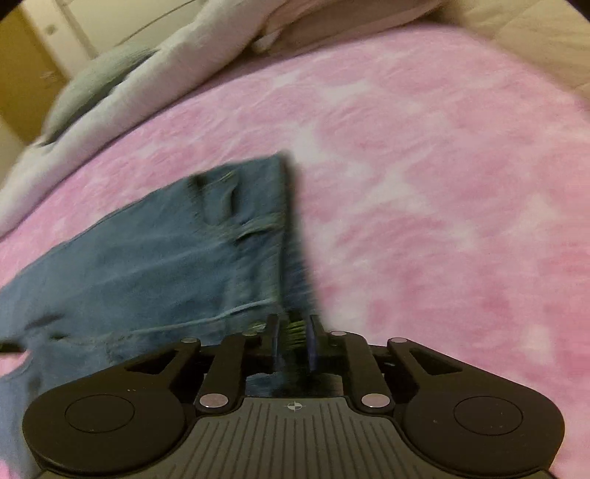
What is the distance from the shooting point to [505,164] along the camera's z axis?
18.8 cm

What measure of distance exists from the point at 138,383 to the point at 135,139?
0.543 meters

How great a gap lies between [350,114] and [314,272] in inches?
7.94

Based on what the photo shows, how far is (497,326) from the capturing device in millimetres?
133

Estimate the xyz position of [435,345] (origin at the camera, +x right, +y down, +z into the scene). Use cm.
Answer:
(8.7, 5.7, 14.4)

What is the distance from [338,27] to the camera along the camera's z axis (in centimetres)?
39.1

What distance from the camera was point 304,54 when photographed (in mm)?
419

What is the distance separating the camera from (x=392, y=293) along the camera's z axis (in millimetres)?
172

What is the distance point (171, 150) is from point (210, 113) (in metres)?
0.090

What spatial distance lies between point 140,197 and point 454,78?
0.472 metres

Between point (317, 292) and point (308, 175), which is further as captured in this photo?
point (308, 175)

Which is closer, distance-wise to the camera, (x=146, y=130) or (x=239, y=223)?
(x=239, y=223)

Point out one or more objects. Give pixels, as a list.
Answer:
- jeans [147,266]
- wooden door [22,73]

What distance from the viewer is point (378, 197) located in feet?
0.707

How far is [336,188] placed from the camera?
23.5cm

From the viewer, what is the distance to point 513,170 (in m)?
0.182

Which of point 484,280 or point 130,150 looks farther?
point 130,150

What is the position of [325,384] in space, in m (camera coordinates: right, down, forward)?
(0.017, 0.070, 0.131)
